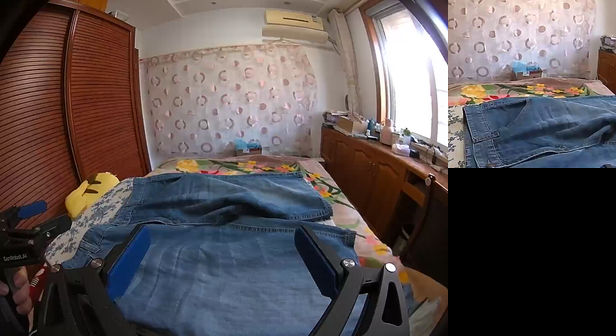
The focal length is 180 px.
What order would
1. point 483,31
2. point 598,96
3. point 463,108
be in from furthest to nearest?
point 483,31 > point 598,96 > point 463,108

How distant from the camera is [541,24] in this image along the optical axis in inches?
87.00

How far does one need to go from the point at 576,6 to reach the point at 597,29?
43.2cm

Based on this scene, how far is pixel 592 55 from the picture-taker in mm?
2400

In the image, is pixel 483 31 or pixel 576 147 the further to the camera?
pixel 483 31

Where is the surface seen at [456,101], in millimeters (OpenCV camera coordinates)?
(-538, 112, 1186)

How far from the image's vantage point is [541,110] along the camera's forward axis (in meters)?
0.432

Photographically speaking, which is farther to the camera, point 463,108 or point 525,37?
point 525,37

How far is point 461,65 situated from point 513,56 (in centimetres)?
68.9

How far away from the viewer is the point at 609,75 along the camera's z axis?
217.5cm

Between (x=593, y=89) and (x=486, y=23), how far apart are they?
1470mm

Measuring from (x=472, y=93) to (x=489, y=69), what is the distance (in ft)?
3.170

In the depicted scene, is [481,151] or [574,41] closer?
[481,151]

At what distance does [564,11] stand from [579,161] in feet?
7.289

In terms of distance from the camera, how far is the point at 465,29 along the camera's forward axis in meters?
2.050

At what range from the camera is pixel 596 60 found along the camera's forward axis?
2.429m

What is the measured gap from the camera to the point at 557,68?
2390 mm

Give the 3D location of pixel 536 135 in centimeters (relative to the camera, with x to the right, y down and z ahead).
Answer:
(0.9, 10.7, 35.4)

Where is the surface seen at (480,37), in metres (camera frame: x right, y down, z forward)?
(-0.637, -0.607, 2.118)

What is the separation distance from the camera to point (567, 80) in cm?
174.2

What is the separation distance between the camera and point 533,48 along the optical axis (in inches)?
90.24

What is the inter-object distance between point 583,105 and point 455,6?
2.109 meters

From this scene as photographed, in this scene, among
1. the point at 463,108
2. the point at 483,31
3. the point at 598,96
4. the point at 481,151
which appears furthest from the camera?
the point at 483,31
